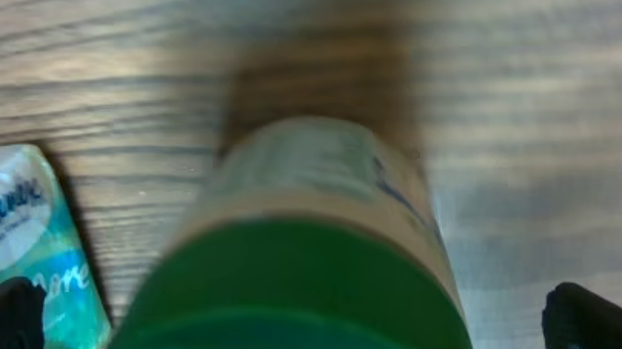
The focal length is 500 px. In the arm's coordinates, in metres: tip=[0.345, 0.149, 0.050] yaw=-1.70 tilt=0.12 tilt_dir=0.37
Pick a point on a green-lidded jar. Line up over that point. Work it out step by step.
Green-lidded jar: at (296, 308)
Spot straight below the gripper: (318, 178)
Offset right in the picture ≈ 0.000 m
Offset up in the picture ≈ 0.017 m (as if seen from straight overhead; perspective puts the point's pixel below the landing spot)
Picture right, in the arm's axes = (cos(yaw), sin(yaw)) = (cos(-1.70), sin(-1.70)) = (-0.129, -0.992)
Picture up, in the arm's axes = (-sin(yaw), cos(yaw)) = (0.992, -0.129)
Move = offset right * picture right + offset up * picture up = 0.000 * (-0.129, -0.992) + 0.017 * (0.992, -0.129) = (0.017, -0.002) m
New position = tip + move = (0.345, 0.149) + (0.017, -0.002) = (0.362, 0.147) m
Length of the move = sqrt(0.017^2 + (-0.002)^2) = 0.017 m
Lined up before moving (within 0.02 m)? 0.017 < 0.02, so yes
